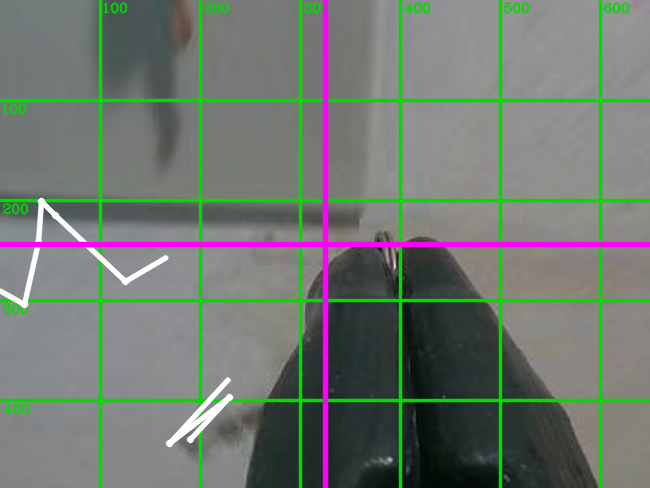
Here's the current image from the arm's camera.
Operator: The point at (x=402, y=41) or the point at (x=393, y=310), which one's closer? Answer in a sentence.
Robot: It looks like the point at (x=393, y=310) is nearer.
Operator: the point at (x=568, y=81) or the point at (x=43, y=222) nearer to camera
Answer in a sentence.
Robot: That's the point at (x=568, y=81).
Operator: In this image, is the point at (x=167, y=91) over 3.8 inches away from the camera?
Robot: Yes
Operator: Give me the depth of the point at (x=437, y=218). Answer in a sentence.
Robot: The depth is 8.9 inches.
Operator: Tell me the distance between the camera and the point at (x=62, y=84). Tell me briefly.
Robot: 8.3 inches or so.
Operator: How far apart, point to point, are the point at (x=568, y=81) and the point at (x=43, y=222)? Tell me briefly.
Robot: Looks like 8.1 inches.
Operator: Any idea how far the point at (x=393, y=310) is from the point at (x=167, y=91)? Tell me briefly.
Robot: About 6.4 inches apart.
